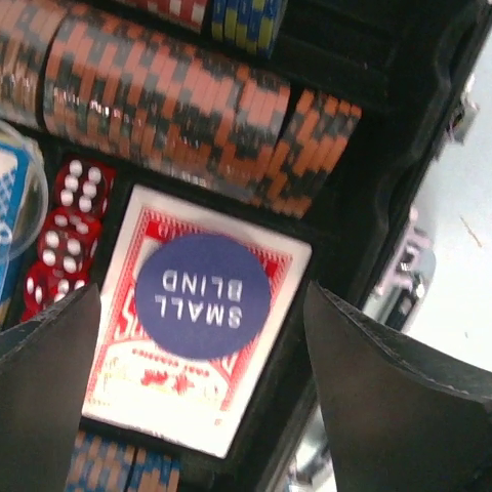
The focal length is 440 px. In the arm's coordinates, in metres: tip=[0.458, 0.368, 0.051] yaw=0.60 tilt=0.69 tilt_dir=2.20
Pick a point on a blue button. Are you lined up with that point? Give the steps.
Blue button: at (203, 289)
Where the gripper would land if it went straight down: (201, 292)
Offset right in the image ~ 0.001 m
Offset up in the image ~ 0.001 m
Image right, in the arm's axes = (cos(yaw), sin(yaw)) = (cos(0.60), sin(0.60)) = (0.825, 0.565)
Image up, in the arm's axes = (-sin(yaw), cos(yaw)) = (-0.565, 0.825)
Move = offset right * image right + offset up * image up = 0.001 * (0.825, 0.565) + 0.001 * (-0.565, 0.825) = (0.000, 0.001) m
Goal = tip + move = (0.458, 0.368) + (0.000, 0.001) = (0.458, 0.369) m
Length of the move = sqrt(0.000**2 + 0.001**2) = 0.001 m
Lined up (within 0.02 m)? 0.001 < 0.02, so yes
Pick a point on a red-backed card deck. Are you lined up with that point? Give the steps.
Red-backed card deck: at (164, 395)
Where the gripper would land if it went straight down: (201, 292)
Offset right in the image ~ -0.014 m
Offset up in the image ~ -0.042 m
Image right, in the arm's axes = (cos(yaw), sin(yaw)) = (cos(0.60), sin(0.60)) = (0.825, 0.565)
Image up, in the arm's axes = (-sin(yaw), cos(yaw)) = (-0.565, 0.825)
Move = offset right * image right + offset up * image up = -0.014 * (0.825, 0.565) + (-0.042) * (-0.565, 0.825) = (0.012, -0.043) m
Goal = tip + move = (0.458, 0.368) + (0.012, -0.043) = (0.470, 0.325) m
Length of the move = sqrt(0.012**2 + (-0.043)**2) = 0.045 m
Lined up (within 0.02 m)? 0.045 >= 0.02, so no
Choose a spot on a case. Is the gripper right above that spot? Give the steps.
Case: at (387, 53)
Where the gripper would land if it went straight down: (201, 292)
Offset right in the image ~ 0.060 m
Offset up in the image ~ 0.079 m
Image right, in the arm's axes = (cos(yaw), sin(yaw)) = (cos(0.60), sin(0.60)) = (0.825, 0.565)
Image up, in the arm's axes = (-sin(yaw), cos(yaw)) = (-0.565, 0.825)
Move = offset right * image right + offset up * image up = 0.060 * (0.825, 0.565) + 0.079 * (-0.565, 0.825) = (0.005, 0.099) m
Goal = tip + move = (0.458, 0.368) + (0.005, 0.099) = (0.463, 0.467) m
Length of the move = sqrt(0.005**2 + 0.099**2) = 0.099 m
Lined up (within 0.02 m)? 0.099 >= 0.02, so no
